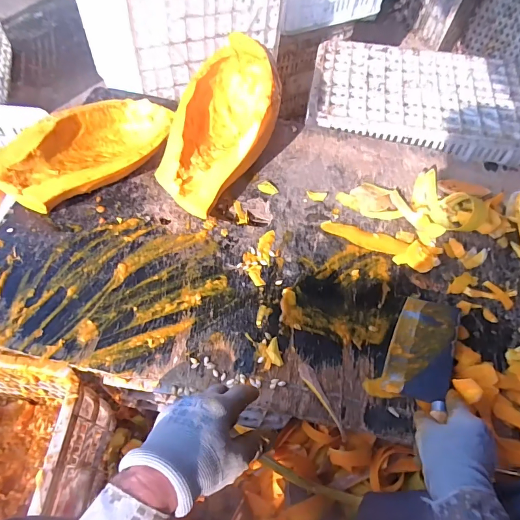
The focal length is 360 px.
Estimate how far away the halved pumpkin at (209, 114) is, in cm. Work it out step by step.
Endpoints: (270, 56), (167, 193)
True span ≈ 30.9 cm
Span in pixels = √((270 − 167)² + (193 − 56)²) = 171 px
Depth = focal length × true span / span in pixels = 360 × 30.9 / 171 = 65.1 cm
